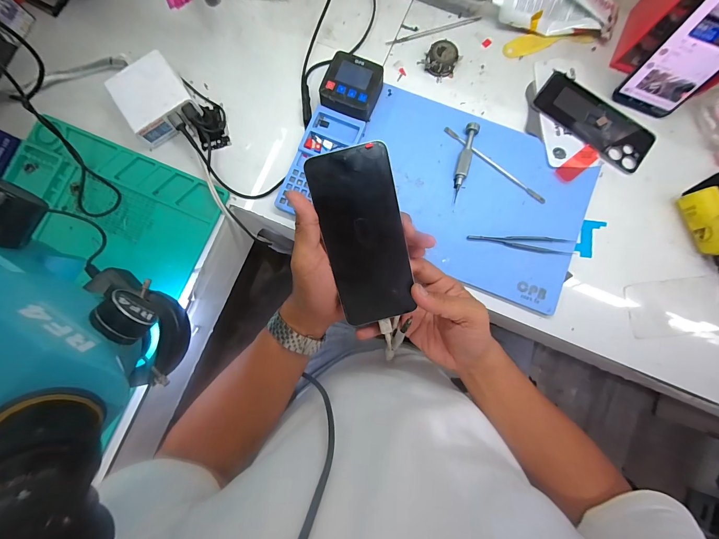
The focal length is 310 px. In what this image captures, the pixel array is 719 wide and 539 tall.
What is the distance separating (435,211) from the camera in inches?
15.87

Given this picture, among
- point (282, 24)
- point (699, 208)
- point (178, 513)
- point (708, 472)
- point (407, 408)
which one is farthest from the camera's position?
point (708, 472)

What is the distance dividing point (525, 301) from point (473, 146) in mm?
213

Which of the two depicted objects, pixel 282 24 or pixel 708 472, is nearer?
pixel 282 24

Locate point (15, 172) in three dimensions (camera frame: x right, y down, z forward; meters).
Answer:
(-0.466, -0.132, 0.417)

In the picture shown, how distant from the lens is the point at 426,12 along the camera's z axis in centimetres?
44.7

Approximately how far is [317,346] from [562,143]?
41.1cm

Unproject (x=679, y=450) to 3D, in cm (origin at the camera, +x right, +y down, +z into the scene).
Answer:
(106.0, 60.0, 101.8)

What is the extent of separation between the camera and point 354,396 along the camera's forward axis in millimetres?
333

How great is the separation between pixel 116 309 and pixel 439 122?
0.41 m

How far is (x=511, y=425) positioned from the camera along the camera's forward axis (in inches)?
13.44

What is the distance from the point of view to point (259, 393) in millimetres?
333

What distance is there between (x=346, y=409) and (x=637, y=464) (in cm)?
132.8

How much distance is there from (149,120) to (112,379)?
14.29 inches

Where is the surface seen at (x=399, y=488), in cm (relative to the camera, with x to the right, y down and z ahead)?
(2.9, 15.4, 21.7)

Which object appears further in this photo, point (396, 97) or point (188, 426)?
point (396, 97)

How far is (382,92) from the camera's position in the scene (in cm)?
42.3

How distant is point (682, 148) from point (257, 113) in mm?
577

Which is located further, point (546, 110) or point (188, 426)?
point (546, 110)

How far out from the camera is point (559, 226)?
392mm

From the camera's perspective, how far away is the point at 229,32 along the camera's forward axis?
45.6cm

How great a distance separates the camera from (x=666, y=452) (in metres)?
1.02

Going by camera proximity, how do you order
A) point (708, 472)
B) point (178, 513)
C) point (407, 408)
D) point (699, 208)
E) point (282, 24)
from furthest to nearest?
point (708, 472) → point (282, 24) → point (699, 208) → point (407, 408) → point (178, 513)
